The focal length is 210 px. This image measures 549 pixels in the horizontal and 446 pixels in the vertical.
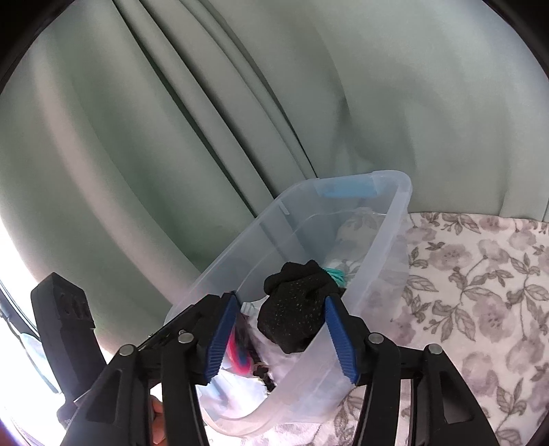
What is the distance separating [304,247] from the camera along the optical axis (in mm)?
362

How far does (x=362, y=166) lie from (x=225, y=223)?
0.28m

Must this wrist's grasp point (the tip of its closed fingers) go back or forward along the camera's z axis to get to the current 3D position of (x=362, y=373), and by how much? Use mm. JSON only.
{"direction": "back", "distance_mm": 69}

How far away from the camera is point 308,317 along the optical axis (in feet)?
0.45

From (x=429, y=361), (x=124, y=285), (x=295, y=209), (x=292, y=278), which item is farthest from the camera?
(x=295, y=209)

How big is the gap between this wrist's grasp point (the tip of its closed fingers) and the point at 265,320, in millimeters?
42

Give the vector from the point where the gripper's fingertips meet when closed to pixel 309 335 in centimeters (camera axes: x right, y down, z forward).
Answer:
(2.1, 3.1, 0.6)

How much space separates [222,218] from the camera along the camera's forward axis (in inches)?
13.11

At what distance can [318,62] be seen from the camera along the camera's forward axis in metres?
0.24

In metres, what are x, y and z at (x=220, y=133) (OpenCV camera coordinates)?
(-0.091, -0.167, 0.299)

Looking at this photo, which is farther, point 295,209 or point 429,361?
point 295,209

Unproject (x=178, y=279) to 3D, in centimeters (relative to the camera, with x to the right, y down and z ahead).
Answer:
(-13.7, 5.7, 26.4)

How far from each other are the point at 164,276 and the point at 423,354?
11.12 inches

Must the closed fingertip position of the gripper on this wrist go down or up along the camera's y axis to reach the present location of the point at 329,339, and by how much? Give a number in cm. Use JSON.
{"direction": "down", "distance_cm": 3.0}

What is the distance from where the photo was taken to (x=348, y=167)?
391 mm

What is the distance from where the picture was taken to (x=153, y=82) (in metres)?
0.21

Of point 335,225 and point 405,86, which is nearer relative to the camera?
point 405,86

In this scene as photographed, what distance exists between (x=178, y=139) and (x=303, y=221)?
23.8 cm

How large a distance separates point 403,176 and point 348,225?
143mm

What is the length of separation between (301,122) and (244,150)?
0.378ft

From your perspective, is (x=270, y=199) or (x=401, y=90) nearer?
(x=401, y=90)

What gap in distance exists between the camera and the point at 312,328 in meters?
0.14

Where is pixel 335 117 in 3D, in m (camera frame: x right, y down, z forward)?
(0.100, -0.209, 0.313)

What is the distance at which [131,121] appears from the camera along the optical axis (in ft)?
0.71

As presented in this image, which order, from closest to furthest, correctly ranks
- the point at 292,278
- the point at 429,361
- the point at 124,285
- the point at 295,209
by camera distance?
the point at 429,361 < the point at 292,278 < the point at 124,285 < the point at 295,209

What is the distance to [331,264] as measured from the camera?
0.39 meters

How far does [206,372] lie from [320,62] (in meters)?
0.37
